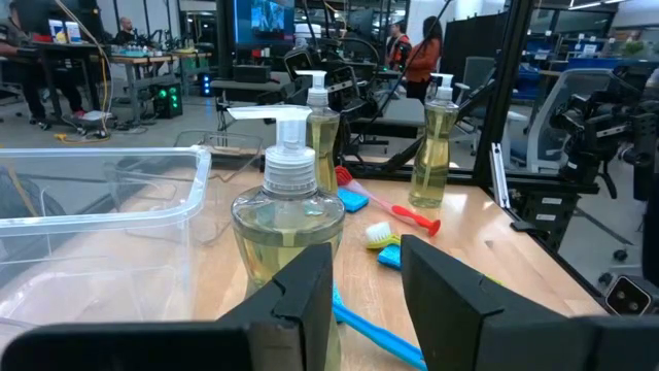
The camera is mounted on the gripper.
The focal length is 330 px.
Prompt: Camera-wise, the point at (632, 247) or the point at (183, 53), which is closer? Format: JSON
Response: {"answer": "point at (632, 247)"}

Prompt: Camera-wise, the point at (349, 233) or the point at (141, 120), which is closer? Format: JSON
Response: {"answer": "point at (349, 233)"}

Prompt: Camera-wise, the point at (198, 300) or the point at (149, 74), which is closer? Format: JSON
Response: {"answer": "point at (198, 300)"}

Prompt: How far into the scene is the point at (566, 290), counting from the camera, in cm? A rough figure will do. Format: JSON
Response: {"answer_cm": 44}

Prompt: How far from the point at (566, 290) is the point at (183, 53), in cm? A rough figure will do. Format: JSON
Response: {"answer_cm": 521}

